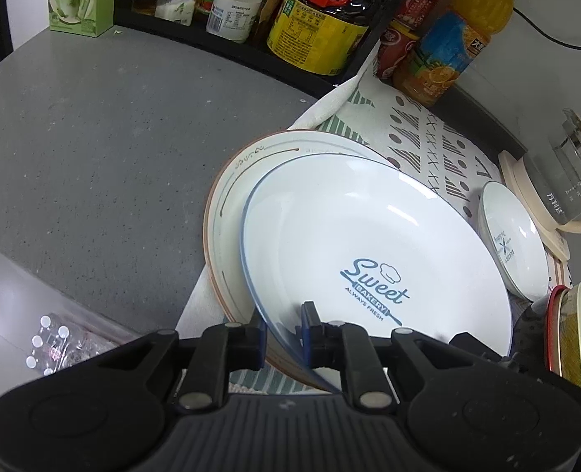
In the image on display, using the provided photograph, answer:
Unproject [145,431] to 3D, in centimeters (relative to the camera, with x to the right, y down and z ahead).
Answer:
(-2.8, 3.8, 4.6)

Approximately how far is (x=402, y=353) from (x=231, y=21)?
33.9 cm

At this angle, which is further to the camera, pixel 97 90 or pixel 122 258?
pixel 97 90

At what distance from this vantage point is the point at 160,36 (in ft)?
0.923

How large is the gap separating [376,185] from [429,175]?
0.143 meters

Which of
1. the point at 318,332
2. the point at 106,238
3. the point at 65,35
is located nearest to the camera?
the point at 318,332

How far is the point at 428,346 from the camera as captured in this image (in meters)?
0.086

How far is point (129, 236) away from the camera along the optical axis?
182mm

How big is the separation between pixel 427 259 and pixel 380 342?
0.466ft

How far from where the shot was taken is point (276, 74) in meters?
0.301

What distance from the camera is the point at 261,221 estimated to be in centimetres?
17.6

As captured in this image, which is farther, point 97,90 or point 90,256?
point 97,90

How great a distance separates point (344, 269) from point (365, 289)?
1.9 cm

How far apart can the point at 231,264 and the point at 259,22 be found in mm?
287

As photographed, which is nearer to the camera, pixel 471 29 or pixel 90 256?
pixel 90 256

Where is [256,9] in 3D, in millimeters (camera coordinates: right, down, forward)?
(-36, -248, 269)

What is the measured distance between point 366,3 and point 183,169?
23.5 cm

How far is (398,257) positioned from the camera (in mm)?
212

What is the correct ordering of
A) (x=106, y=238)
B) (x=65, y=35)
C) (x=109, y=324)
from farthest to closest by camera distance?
(x=65, y=35) > (x=106, y=238) > (x=109, y=324)

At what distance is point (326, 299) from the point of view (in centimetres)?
17.9

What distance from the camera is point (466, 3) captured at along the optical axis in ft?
0.839

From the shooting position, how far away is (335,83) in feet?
0.992

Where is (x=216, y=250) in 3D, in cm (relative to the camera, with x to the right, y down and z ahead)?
(-4.0, 0.8, 16.2)
